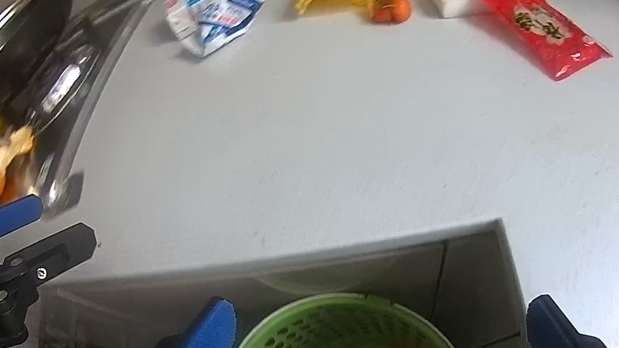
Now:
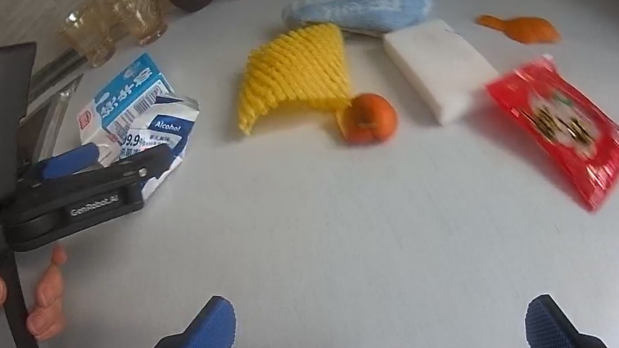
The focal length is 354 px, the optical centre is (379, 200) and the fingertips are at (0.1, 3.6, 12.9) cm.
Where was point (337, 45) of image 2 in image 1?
out of view
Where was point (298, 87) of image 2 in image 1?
out of view
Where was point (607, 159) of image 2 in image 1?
[574, 50]
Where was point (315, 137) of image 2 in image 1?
[350, 19]
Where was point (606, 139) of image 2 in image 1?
[575, 39]
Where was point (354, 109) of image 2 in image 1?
[380, 0]
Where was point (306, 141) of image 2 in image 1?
[343, 21]
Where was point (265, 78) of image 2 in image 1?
out of view
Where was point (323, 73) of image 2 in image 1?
out of view
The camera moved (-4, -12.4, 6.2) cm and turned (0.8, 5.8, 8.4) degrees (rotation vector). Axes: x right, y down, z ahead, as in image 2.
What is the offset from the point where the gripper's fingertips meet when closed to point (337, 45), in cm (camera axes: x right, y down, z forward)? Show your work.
Match in image 1: out of view, so can't triangulate
Depth ≈ 26.9 cm
Right of the camera ≈ -3.5 cm
Down from the camera ≈ -12.7 cm
Offset = (right, down, depth) - fingertips = (-3.5, -12.7, 26.9) - (0.1, 3.6, 12.9) = (-3.6, -16.3, 14.0) cm
Would closing now pinch that exact spot? no
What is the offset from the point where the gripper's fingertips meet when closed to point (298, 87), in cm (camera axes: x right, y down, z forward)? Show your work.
Match in image 1: out of view, so can't triangulate
Depth ≈ 23.8 cm
Right of the camera ≈ -5.7 cm
Down from the camera ≈ -8.0 cm
Offset = (right, down, depth) - fingertips = (-5.7, -8.0, 23.8) - (0.1, 3.6, 12.9) = (-5.8, -11.6, 10.9) cm
Would closing now pinch that exact spot? no
